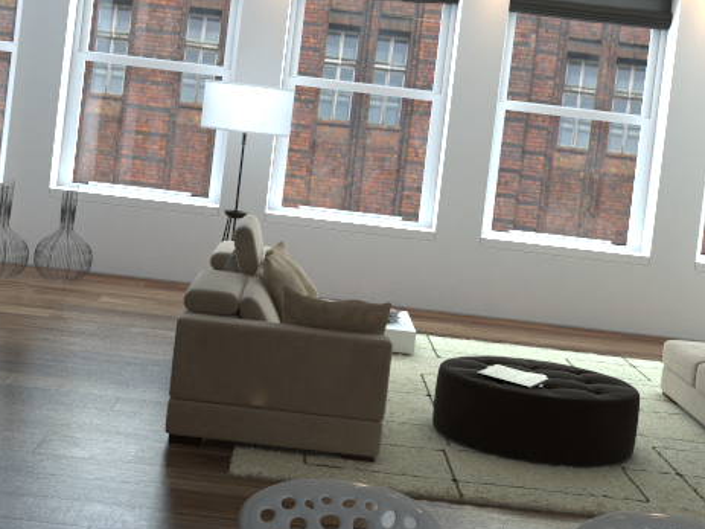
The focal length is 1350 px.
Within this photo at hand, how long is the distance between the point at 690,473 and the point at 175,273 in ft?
18.6

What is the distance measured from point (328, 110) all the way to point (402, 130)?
67 centimetres

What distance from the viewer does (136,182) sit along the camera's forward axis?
11.7 metres

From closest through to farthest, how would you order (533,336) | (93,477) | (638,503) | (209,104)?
(93,477), (638,503), (209,104), (533,336)

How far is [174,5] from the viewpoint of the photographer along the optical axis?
11558mm

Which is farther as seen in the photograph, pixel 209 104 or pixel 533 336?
pixel 533 336

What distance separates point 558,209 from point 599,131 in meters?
0.77

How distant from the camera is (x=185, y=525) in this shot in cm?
519

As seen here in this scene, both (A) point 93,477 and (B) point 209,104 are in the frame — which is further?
(B) point 209,104

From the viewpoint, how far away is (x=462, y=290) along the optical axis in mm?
11539

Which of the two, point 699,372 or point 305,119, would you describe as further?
point 305,119

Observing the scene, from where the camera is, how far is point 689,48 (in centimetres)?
1135

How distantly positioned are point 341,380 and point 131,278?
5.47 metres

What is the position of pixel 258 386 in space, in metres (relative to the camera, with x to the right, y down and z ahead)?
(-0.43, 0.55, 6.28)

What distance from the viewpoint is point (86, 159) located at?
11.7 meters

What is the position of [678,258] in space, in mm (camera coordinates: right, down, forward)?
(2774, -58, 11563)

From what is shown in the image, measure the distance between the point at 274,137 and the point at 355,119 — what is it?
29.1 inches

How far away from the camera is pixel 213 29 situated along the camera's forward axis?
38.0 ft

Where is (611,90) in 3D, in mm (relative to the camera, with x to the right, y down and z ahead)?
(2266, -1520, 11749)

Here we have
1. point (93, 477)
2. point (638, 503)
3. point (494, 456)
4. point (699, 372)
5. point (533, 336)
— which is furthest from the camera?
point (533, 336)

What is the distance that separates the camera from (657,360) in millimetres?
10393

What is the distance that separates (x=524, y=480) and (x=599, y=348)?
14.6ft

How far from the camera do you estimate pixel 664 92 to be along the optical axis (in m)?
11.6
